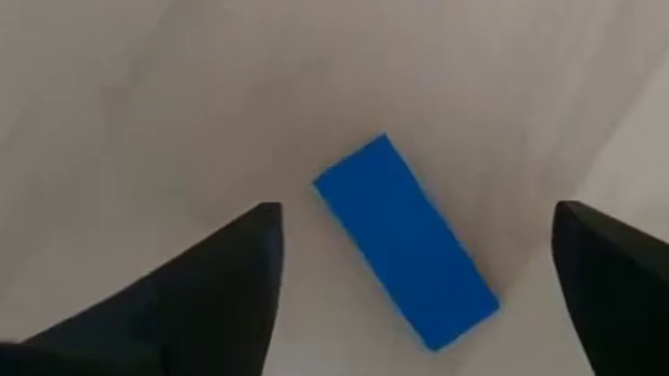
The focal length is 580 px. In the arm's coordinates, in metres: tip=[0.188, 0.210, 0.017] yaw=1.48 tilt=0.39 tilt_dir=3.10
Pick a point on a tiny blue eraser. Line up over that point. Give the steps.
Tiny blue eraser: at (405, 244)
Spot straight below the gripper: (409, 211)
Offset right in the picture ≈ -0.001 m
Offset up in the picture ≈ -0.007 m
Picture right, in the arm's axes = (cos(yaw), sin(yaw)) = (cos(1.48), sin(1.48)) = (0.091, 0.996)
Picture up, in the arm's axes = (-sin(yaw), cos(yaw)) = (-0.996, 0.091)
Move = offset right × picture right + offset up × picture up = -0.001 × (0.091, 0.996) + (-0.007) × (-0.996, 0.091) = (0.007, -0.002) m
New position = tip + move = (0.188, 0.210) + (0.007, -0.002) = (0.195, 0.208) m
Distance to move = √(0.007² + (-0.002)²) = 0.007 m
Lined up before the move (within 0.02 m)? 0.007 < 0.02, so yes
